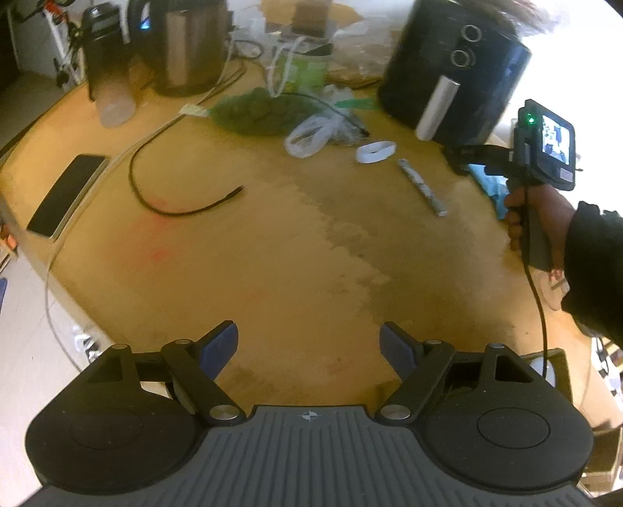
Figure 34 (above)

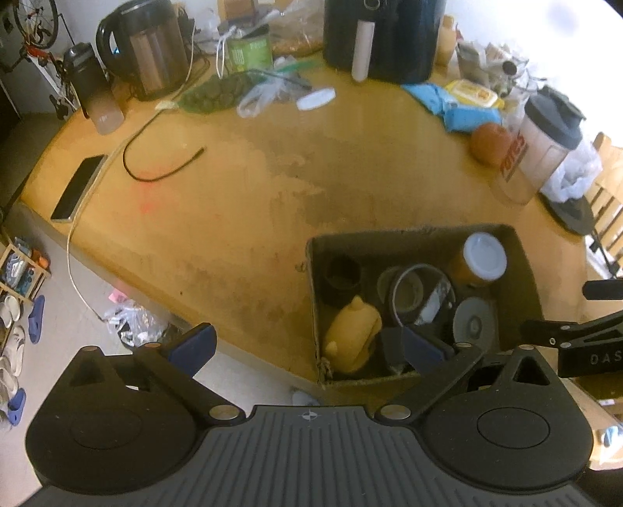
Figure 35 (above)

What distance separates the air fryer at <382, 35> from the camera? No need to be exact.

431 millimeters

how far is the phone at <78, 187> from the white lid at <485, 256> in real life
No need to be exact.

647 millimeters

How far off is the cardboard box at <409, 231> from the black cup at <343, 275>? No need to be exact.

77 millimeters

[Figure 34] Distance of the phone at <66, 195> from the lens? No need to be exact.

297 millimeters

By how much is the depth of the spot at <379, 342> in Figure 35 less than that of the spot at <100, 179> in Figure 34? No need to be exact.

91 millimeters

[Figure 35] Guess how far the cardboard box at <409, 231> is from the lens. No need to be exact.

267 millimeters

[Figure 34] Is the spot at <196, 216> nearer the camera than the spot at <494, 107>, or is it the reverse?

the spot at <196, 216>

